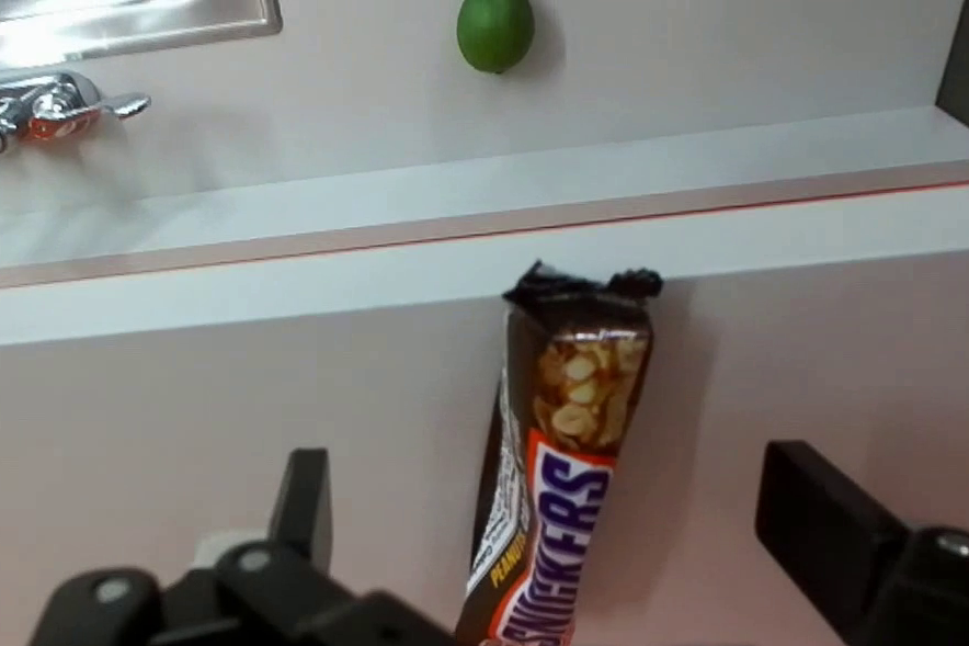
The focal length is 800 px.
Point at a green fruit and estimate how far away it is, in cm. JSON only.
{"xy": [491, 56], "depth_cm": 60.6}
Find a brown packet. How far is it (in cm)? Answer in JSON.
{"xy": [579, 336], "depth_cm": 16.2}
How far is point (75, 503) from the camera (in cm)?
22.8
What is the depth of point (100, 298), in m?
0.20
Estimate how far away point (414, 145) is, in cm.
68.9
